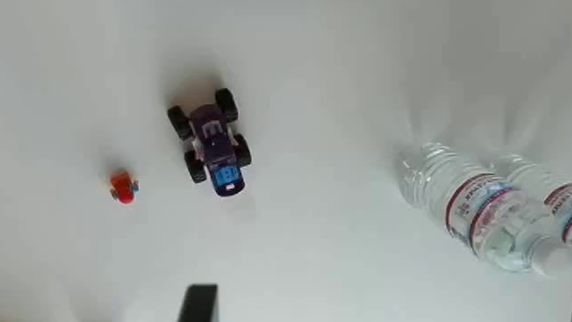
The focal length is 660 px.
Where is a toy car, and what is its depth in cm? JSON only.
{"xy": [216, 158], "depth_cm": 51.6}
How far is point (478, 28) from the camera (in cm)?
58.2
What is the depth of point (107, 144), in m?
0.533
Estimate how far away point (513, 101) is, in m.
0.623
